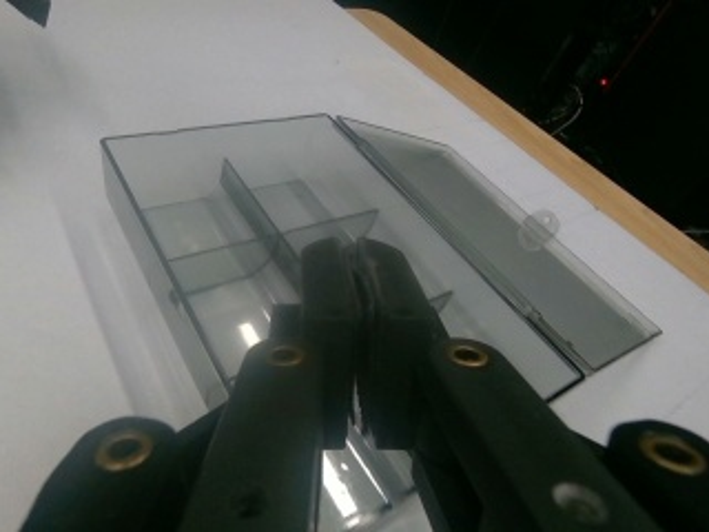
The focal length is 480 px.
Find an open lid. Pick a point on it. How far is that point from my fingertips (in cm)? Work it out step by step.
Where the fingertips would meet: at (347, 294), depth: about 11.2 cm
Open lid: at (492, 251), depth: about 28.7 cm
Forward = object depth - fingertip depth = 28.7 - 11.2 = 17.5 cm
Right of the fingertips: about 10.1 cm
Down from the fingertips: about -1.5 cm
Straight-line distance = sqrt(forward^2 + right^2 + down^2) = sqrt(17.5^2 + 10.1^2 + (-1.5)^2) = 20.3 cm
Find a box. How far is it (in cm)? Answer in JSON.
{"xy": [284, 256], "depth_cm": 22.6}
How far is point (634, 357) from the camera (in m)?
0.253
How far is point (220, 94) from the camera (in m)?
0.346
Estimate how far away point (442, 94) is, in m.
0.428
